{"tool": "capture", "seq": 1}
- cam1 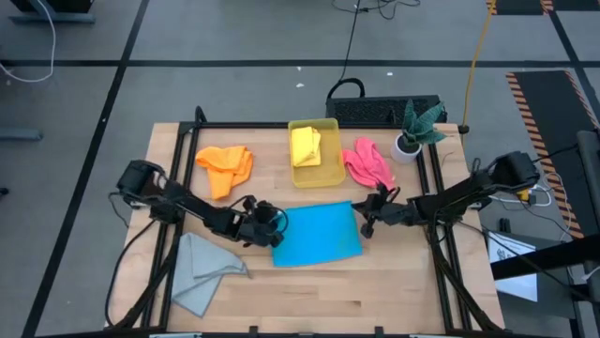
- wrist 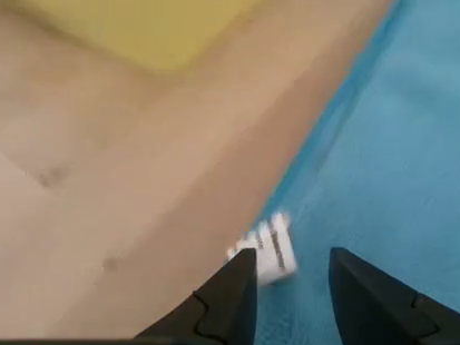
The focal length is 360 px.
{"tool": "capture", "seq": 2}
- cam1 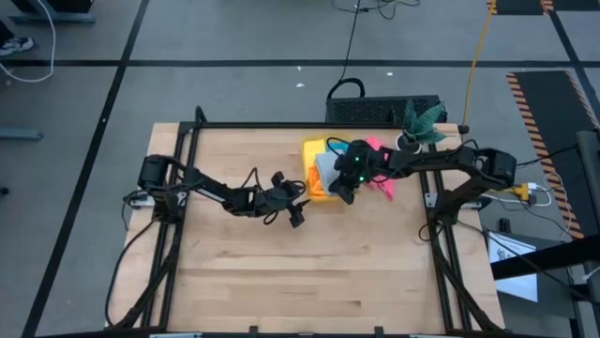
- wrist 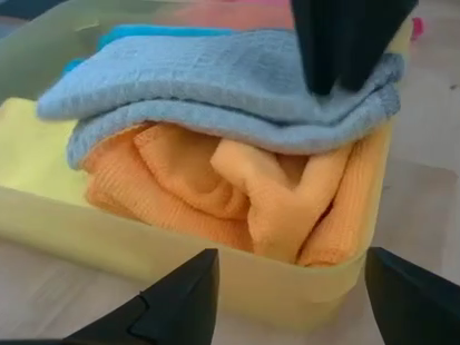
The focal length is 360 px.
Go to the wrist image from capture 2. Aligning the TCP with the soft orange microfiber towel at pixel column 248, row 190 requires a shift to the left.
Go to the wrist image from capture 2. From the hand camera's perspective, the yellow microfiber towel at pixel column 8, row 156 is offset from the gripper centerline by 0.2 in up.
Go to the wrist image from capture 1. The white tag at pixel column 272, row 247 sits 5.2 in from the camera.
